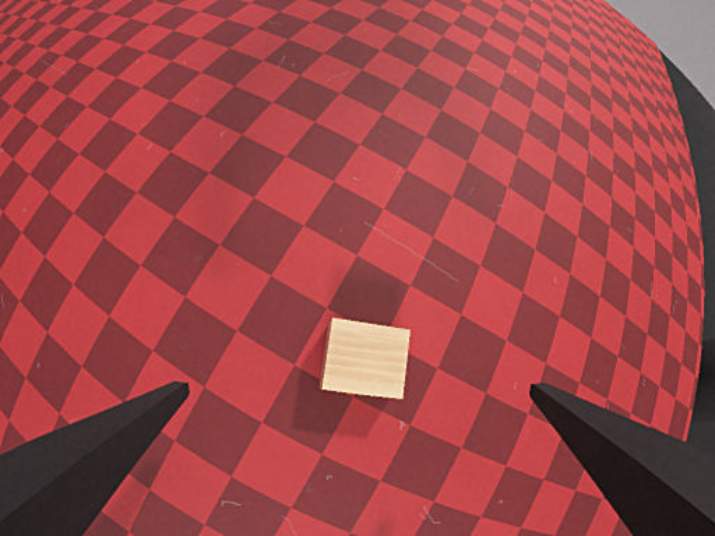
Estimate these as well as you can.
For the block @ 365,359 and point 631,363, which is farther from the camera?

point 631,363

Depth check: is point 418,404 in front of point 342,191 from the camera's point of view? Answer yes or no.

yes

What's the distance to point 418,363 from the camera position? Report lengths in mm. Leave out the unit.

151

